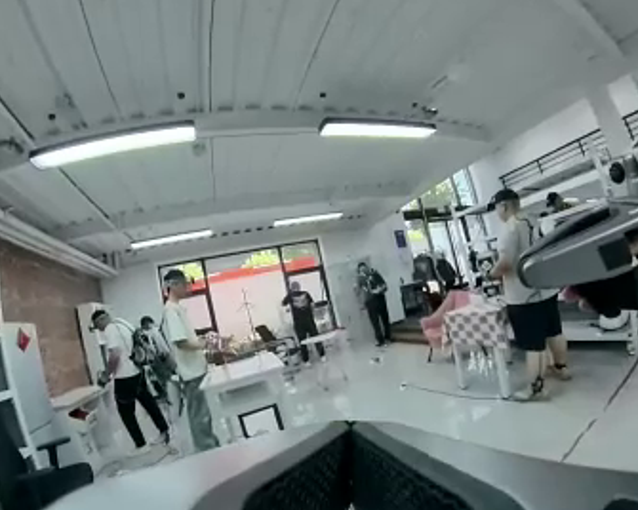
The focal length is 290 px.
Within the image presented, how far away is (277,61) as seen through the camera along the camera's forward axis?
1912mm

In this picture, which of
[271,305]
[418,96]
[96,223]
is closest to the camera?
[418,96]

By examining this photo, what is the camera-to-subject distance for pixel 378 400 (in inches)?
107.07

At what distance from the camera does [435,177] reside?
4.46 m

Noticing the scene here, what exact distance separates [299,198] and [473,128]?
2.64m

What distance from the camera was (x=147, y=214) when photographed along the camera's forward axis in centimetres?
373.0

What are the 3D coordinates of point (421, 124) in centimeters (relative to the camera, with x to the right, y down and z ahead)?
(94.7, -125.7, 250.5)

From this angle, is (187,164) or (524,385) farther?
(187,164)

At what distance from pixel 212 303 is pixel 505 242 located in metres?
4.58

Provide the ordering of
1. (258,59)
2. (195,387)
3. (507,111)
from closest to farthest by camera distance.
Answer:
(258,59) → (195,387) → (507,111)

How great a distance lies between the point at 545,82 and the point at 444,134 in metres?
1.30

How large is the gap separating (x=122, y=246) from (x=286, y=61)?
448.5cm

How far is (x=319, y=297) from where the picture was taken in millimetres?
4935

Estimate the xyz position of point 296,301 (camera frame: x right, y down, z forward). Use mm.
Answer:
(-382, 763, 4665)

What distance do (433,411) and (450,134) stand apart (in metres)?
3.06

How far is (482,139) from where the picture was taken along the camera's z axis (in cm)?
327.2

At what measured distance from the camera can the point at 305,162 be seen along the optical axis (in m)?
3.58

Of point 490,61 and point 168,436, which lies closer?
point 490,61

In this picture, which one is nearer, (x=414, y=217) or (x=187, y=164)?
(x=187, y=164)

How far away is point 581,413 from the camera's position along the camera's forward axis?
1234mm

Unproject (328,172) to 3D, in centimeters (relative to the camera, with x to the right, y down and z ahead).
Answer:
(12.2, -116.8, 397.9)

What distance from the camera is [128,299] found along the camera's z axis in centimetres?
488.3

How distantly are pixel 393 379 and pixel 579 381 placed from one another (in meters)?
2.05
